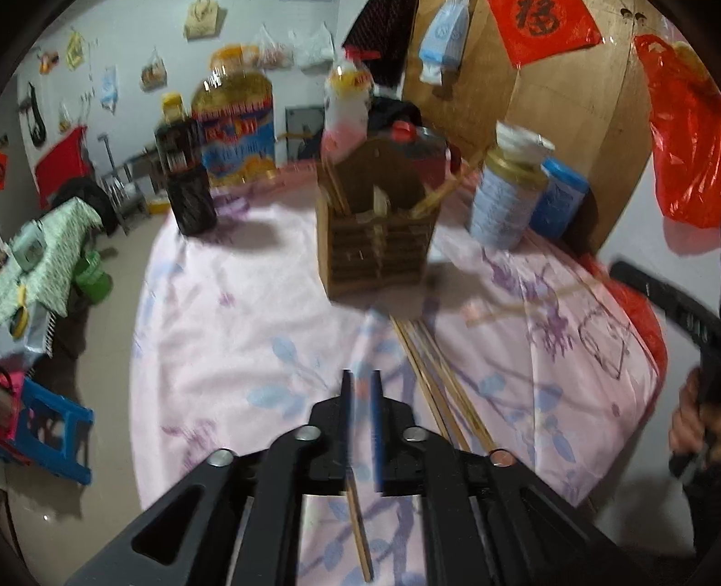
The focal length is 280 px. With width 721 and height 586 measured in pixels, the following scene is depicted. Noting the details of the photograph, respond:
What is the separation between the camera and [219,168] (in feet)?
1.516

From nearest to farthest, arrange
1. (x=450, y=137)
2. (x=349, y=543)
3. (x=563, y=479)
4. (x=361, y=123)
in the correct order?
(x=349, y=543) < (x=563, y=479) < (x=361, y=123) < (x=450, y=137)

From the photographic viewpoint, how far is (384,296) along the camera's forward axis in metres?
0.392

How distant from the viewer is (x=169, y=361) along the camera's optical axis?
282mm

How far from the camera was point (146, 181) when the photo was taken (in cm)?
183.6

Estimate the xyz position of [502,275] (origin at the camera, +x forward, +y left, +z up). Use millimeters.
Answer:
(456, -252, 33)

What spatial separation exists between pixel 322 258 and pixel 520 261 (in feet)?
1.265

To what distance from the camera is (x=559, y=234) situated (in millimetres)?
544

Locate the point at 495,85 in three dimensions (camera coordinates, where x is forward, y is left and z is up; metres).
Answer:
(0.629, -0.417, 0.660)

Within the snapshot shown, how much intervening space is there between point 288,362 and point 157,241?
389 millimetres

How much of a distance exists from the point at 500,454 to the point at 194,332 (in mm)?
361

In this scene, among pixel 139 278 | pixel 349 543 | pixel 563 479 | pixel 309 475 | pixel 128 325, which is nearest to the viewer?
pixel 309 475

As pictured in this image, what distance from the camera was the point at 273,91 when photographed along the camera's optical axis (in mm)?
1879

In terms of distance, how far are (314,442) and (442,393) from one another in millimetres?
264

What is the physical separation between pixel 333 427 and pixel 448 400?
0.253m

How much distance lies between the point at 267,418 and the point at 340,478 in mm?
237

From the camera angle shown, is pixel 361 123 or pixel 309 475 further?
pixel 361 123

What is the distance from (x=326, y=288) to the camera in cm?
37.4

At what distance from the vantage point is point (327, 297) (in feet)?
1.257

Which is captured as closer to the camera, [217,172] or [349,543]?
[349,543]

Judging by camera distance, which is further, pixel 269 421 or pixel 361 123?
pixel 361 123

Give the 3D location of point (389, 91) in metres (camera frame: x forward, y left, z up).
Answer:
(1.149, -0.145, 1.019)

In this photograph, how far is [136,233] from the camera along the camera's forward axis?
162.3 cm
